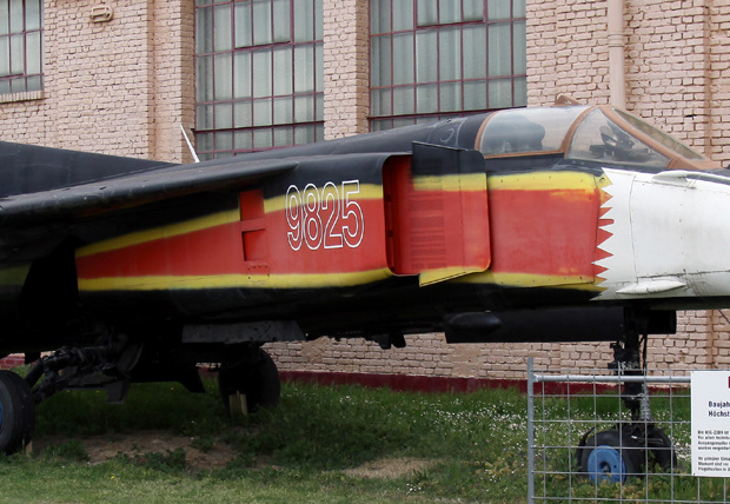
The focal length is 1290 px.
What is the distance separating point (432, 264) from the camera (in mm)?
9672

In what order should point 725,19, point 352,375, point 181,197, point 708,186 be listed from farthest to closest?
point 352,375 > point 725,19 > point 181,197 > point 708,186

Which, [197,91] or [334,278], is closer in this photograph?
[334,278]

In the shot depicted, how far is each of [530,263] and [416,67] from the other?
315 inches

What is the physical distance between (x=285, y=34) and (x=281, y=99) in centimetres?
89

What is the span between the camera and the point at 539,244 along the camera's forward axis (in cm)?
929

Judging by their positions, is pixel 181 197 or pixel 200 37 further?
pixel 200 37

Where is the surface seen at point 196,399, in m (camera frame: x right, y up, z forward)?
(-1.96, -1.72, 15.18)

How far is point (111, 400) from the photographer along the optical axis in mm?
12067

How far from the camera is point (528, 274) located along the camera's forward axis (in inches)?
368

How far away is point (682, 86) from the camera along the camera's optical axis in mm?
14377

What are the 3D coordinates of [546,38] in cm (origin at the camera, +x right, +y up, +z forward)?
(218, 256, 1541)

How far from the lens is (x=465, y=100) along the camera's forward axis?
16.5 metres

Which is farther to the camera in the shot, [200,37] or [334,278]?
[200,37]

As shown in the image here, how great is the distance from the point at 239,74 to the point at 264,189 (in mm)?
8277

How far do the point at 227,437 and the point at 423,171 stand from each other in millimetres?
4598

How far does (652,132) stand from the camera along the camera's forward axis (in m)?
9.37

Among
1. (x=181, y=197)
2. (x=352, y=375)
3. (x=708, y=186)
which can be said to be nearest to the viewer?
(x=708, y=186)

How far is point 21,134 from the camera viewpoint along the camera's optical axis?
20.5 m

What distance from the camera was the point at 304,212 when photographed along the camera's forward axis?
405 inches

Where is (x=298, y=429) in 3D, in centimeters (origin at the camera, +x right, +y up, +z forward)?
(-66, -176, 1287)

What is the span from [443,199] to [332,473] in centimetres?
277

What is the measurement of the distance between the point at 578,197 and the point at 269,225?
2.76 m
